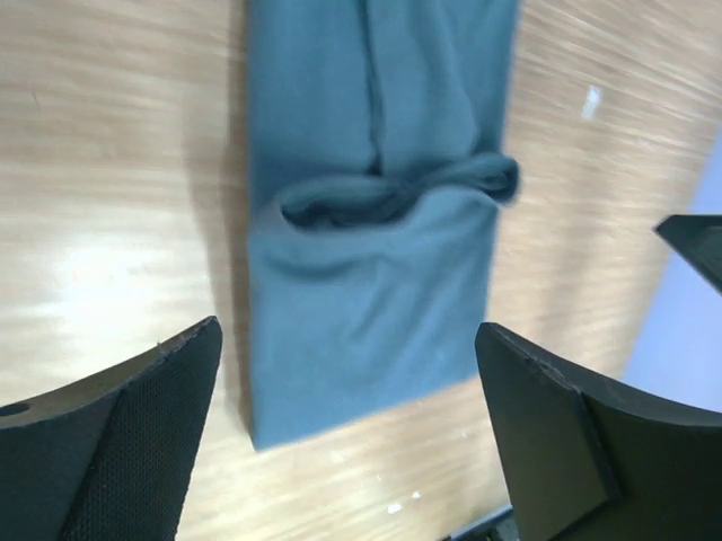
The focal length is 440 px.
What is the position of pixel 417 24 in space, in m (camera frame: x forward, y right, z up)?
(0.241, 0.031, 0.136)

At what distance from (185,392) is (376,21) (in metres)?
0.21

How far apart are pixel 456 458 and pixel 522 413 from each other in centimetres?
41.6

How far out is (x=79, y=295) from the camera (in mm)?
221

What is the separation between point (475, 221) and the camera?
1.088ft

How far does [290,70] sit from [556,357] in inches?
7.81

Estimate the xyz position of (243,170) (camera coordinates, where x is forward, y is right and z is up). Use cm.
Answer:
(24.4, -6.6, 5.7)

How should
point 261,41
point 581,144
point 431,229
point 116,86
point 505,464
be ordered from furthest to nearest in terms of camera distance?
point 581,144, point 431,229, point 261,41, point 116,86, point 505,464

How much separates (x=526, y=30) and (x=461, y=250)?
0.549ft

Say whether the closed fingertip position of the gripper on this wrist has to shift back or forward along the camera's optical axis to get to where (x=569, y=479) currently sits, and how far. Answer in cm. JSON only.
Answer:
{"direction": "back", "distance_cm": 6.4}

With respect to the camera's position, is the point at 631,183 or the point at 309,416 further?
the point at 631,183

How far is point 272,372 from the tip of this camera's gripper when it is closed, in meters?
0.12

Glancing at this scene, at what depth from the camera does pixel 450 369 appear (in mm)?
348

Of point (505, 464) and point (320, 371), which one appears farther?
point (320, 371)

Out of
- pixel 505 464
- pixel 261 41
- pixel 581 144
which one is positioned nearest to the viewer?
pixel 505 464

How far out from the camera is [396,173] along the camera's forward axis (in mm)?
265

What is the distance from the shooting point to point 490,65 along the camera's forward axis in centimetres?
30.7

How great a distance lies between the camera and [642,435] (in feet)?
0.21

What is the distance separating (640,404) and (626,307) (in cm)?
59.9

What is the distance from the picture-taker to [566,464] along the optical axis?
3.41 inches

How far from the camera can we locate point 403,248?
279mm

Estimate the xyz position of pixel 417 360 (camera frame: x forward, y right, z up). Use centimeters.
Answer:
(32.5, 4.1, -6.4)

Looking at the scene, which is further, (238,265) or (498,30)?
(498,30)

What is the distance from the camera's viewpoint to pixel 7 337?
8.27 inches

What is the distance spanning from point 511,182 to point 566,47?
13.8 centimetres

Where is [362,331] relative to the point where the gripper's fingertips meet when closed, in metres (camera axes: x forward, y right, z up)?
(0.132, 0.004, -0.019)

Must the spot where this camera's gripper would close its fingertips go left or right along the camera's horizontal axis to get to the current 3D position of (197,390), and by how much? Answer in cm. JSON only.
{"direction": "left", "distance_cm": 4.3}
